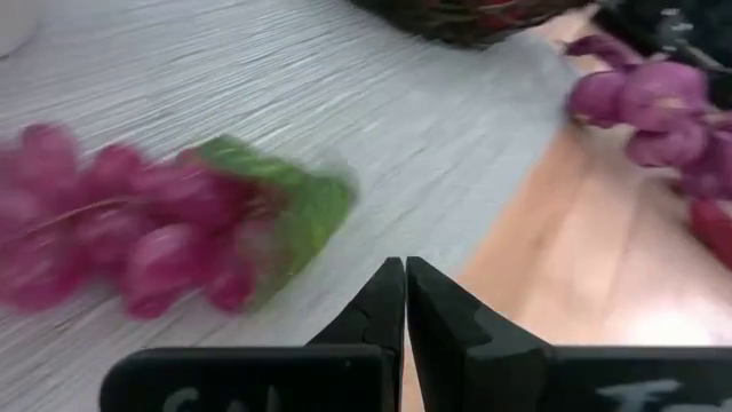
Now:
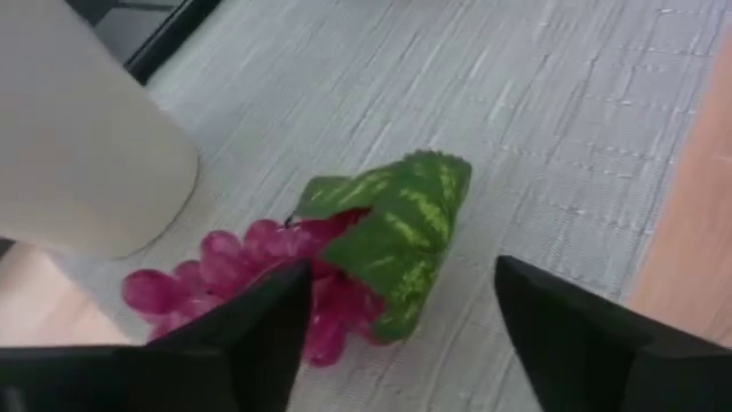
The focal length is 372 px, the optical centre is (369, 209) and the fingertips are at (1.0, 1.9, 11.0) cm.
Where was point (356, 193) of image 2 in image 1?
[270, 171]
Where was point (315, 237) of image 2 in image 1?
[208, 189]
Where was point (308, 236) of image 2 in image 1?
[201, 184]
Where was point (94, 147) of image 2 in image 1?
out of view
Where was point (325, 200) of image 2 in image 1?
[236, 160]
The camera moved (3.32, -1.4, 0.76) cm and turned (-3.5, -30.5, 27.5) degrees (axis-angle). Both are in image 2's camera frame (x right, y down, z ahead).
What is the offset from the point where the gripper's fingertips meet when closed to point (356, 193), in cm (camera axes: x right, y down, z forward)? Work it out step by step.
Match in image 1: (270, 171)
Lens distortion: small
Corrected for the turn = (270, 171) rotated by (3.5, 30.5, -27.5) degrees = (453, 151)
Parallax in x = 453 - 356 = 97 px
Pixels from centre = 453 - 369 = 84 px
Depth = (focal length * move right - pixels from centre * move ahead) / parallax = (372 * 3.32 - 84 * 0.76) / 97 = (1235.04 - 63.84) / 97 = 1171.2 / 97 = 12.1 cm
Right of the camera = (x - centre x) * depth / focal length = (356 - 369) * 12.1 / 372 = -0.4 cm
Down from the camera = (y - centre y) * depth / focal length = (193 - 209) * 12.1 / 372 = -0.5 cm
From the fingertips = (right, down, depth) - fingertips = (-0.4, -0.5, 12.1) - (1.0, 1.9, 11.0) = (-1.4, -2.4, 1.1) cm
If I closed now, would that point be between the fingertips? no
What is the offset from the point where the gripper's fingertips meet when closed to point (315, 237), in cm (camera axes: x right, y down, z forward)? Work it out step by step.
Match in image 1: (208, 189)
Lens distortion: small
Corrected for the turn = (208, 189) rotated by (3.5, 30.5, -27.5) degrees = (411, 194)
Parallax in x = 411 - 315 = 96 px
Pixels from centre = 411 - 369 = 42 px
Depth = (focal length * move right - pixels from centre * move ahead) / parallax = (372 * 3.32 - 42 * 0.76) / 96 = (1235.04 - 31.92) / 96 = 1203.12 / 96 = 12.5 cm
Right of the camera = (x - centre x) * depth / focal length = (315 - 369) * 12.5 / 372 = -1.8 cm
Down from the camera = (y - centre y) * depth / focal length = (237 - 209) * 12.5 / 372 = 0.9 cm
From the fingertips = (right, down, depth) - fingertips = (-1.8, 0.9, 12.5) - (1.0, 1.9, 11.0) = (-2.8, -1.0, 1.5) cm
If I closed now, would that point be between the fingertips? no
